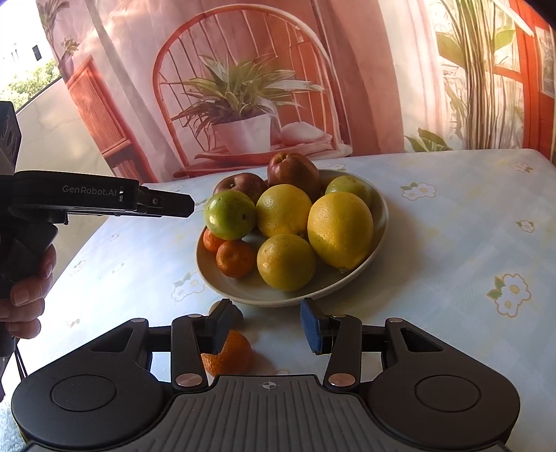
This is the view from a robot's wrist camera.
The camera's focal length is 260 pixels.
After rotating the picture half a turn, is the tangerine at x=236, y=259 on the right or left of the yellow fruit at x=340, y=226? Right.
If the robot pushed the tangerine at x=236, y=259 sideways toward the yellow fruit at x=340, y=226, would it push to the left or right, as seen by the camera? Right.
